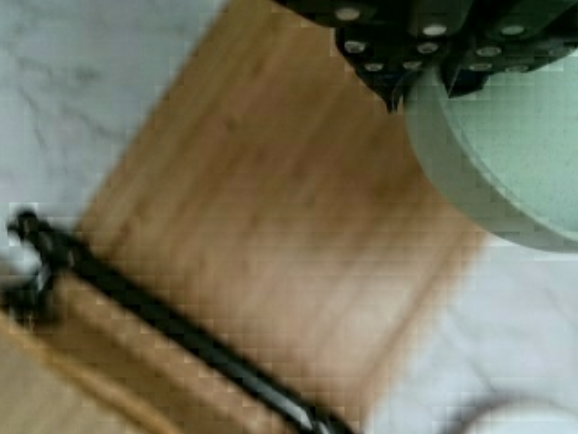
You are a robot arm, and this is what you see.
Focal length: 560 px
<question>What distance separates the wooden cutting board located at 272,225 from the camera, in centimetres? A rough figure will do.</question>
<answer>46 cm</answer>
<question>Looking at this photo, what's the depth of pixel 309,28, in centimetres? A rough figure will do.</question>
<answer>47 cm</answer>
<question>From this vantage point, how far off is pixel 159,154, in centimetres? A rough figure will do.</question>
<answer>47 cm</answer>
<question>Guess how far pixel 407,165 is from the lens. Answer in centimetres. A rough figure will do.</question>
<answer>46 cm</answer>
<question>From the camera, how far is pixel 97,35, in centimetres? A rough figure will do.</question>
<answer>51 cm</answer>
